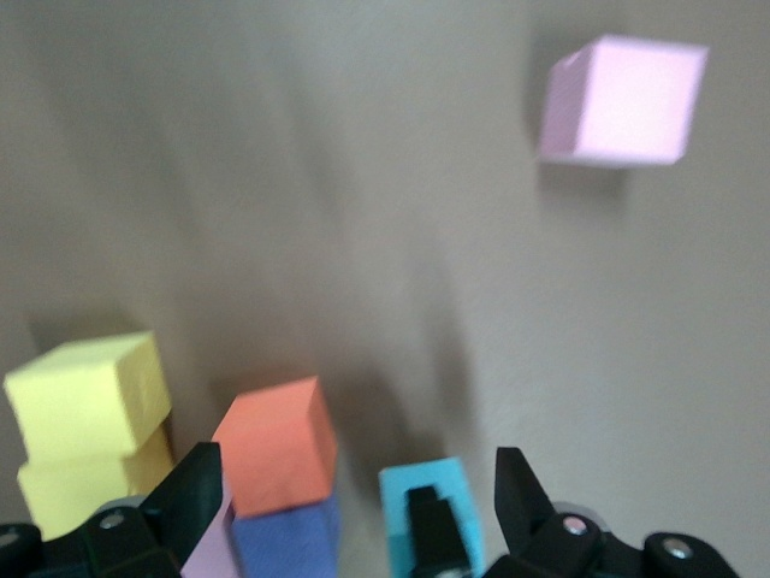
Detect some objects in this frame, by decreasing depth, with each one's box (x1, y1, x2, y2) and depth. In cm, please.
light blue block: [379, 458, 486, 578], 29.5 cm
yellow cube: [18, 429, 173, 541], 28.0 cm
light blue block: [231, 493, 340, 578], 27.6 cm
orange cube: [213, 377, 337, 518], 27.3 cm
yellow cube: [5, 332, 171, 464], 27.2 cm
pink cube: [540, 35, 709, 167], 25.6 cm

